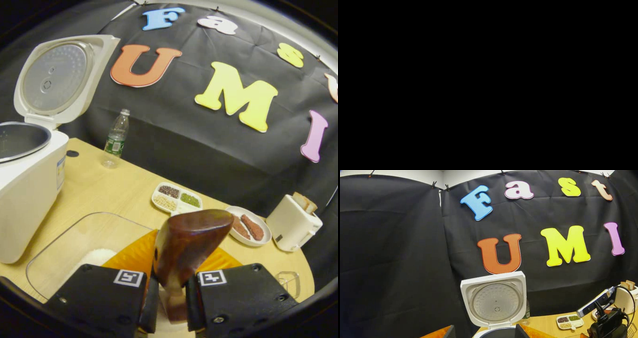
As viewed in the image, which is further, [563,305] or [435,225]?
[435,225]

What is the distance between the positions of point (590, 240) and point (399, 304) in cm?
129.0

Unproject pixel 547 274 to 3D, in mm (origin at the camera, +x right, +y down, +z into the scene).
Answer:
(379, 142, 739)

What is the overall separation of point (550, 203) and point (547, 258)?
46.5 cm

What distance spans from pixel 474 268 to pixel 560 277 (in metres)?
0.60

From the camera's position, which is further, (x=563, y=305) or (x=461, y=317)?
(x=461, y=317)

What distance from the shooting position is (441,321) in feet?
2.33

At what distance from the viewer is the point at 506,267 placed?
838 mm

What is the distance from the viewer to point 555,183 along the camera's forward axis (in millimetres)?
779

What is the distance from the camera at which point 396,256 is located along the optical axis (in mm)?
588

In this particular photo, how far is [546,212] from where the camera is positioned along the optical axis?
79.6cm

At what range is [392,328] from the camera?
427mm

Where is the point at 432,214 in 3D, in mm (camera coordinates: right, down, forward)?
(-428, -354, 876)

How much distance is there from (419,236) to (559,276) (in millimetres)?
966

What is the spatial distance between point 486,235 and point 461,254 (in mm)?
247

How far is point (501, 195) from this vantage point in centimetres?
91.2

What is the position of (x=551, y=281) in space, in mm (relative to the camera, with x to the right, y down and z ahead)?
(403, 189, 724)

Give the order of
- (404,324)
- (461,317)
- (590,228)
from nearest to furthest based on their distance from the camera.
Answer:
(404,324) < (590,228) < (461,317)

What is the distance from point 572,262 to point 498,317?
614mm

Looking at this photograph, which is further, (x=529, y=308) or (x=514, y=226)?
(x=514, y=226)

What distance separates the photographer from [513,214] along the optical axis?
2.859 feet

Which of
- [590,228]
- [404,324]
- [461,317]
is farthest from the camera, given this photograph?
[461,317]

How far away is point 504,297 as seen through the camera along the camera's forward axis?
1.370 feet
